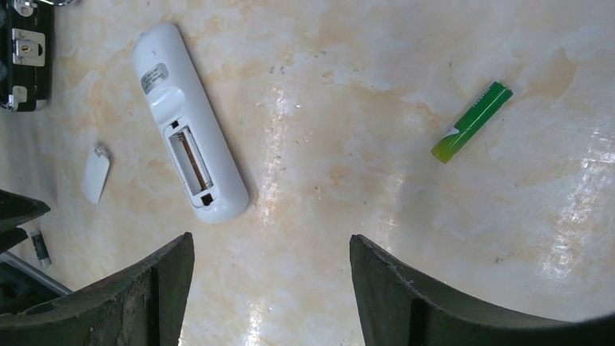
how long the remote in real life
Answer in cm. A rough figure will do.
14 cm
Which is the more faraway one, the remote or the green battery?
the remote
